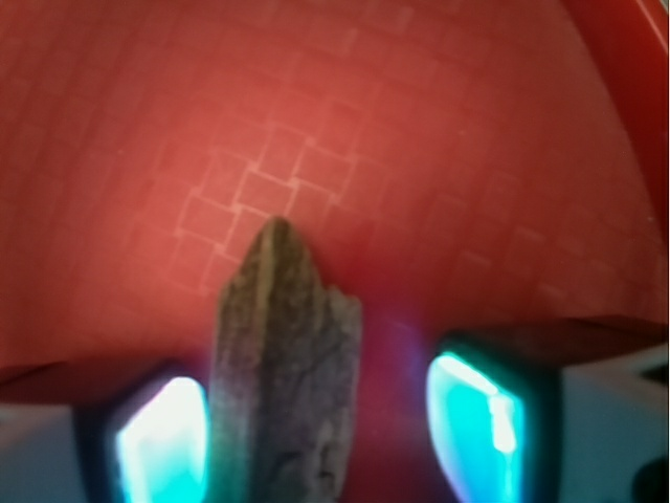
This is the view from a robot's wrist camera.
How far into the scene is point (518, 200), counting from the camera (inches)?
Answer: I'd estimate 2.6 in.
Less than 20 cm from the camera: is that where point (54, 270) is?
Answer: Yes.
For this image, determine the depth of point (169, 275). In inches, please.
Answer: 2.7 in, roughly.
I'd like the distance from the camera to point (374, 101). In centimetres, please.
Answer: Approximately 6.8 cm.
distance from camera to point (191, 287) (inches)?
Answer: That's 2.7 in.
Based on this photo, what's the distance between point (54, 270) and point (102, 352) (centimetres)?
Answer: It comes to 2.0 cm.
